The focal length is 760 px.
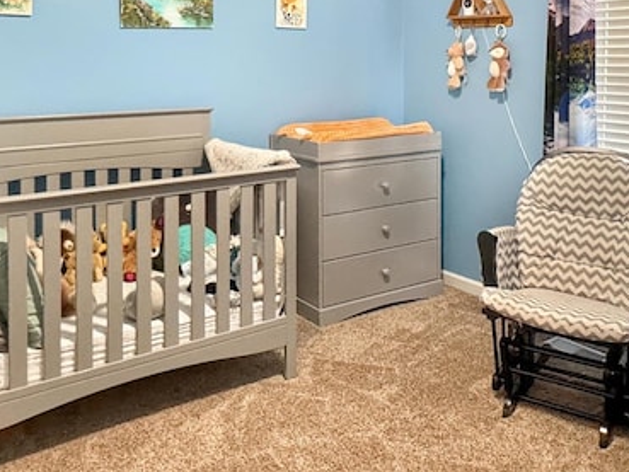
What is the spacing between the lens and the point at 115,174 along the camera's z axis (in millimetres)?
3259

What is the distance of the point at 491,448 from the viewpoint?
2.38 metres

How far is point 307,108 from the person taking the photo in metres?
3.96

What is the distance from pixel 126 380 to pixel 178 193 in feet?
2.08

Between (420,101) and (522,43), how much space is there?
718mm

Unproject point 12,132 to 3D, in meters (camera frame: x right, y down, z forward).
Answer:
(-1.18, -0.40, 2.91)

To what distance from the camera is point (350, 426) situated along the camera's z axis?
2.51 metres

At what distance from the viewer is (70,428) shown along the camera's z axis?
248cm

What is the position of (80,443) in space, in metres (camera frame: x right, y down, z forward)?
(-0.74, 0.66, 2.37)

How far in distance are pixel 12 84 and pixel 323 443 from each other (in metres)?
1.87

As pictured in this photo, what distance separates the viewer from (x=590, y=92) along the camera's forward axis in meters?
3.24

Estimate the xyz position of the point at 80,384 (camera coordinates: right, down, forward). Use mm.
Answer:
(-724, 459, 2320)

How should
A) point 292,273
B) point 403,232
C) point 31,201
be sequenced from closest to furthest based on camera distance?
point 31,201 < point 292,273 < point 403,232

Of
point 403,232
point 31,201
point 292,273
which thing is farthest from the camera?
point 403,232

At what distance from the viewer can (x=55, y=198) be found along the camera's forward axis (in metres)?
2.18

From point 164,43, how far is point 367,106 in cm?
126

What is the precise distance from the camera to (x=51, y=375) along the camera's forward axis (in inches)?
88.9

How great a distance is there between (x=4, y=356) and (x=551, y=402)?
1831 mm

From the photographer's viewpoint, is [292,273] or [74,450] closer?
[74,450]

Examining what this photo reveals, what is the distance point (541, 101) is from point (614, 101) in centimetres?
39

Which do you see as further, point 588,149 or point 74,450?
point 588,149

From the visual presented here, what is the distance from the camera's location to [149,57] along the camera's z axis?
11.0 feet
